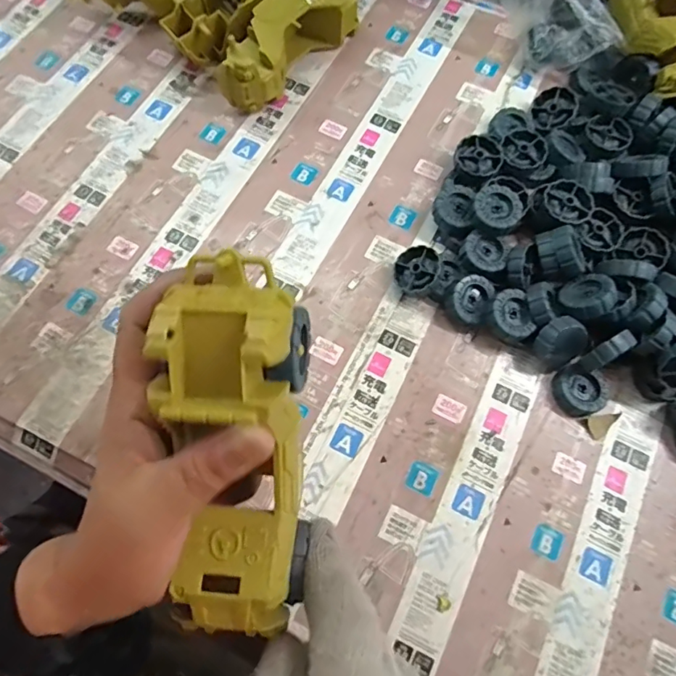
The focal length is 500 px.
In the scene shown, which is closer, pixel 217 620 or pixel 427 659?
pixel 217 620

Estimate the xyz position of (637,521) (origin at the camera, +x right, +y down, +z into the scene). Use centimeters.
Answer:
(21.3, 13.1, 35.7)

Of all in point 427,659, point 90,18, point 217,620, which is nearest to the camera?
point 217,620

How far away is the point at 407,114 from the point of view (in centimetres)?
46.7

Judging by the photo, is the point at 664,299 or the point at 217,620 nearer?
the point at 217,620

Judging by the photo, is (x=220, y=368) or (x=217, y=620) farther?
(x=217, y=620)

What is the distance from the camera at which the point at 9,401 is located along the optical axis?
0.372 metres

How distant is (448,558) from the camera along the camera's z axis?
34.2cm

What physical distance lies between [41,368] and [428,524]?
0.308 m

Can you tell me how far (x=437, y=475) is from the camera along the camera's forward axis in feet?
1.174

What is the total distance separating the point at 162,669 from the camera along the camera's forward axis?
305 mm

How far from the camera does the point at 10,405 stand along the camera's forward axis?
371mm

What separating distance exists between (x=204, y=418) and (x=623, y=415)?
33.3 centimetres

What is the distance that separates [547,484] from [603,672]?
0.118 m

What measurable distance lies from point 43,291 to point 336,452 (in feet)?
0.872

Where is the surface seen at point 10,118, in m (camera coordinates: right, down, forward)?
(-0.304, -0.203, 0.466)

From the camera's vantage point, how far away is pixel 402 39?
0.500 metres

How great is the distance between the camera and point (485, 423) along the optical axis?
0.374 metres

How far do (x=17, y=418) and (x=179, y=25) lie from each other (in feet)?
1.218

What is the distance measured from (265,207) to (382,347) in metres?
0.159

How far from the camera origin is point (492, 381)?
0.385 m

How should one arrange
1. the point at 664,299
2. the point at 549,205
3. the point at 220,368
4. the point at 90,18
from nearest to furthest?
the point at 220,368, the point at 664,299, the point at 549,205, the point at 90,18

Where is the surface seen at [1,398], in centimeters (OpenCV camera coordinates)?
(-25.0, 4.5, 37.2)
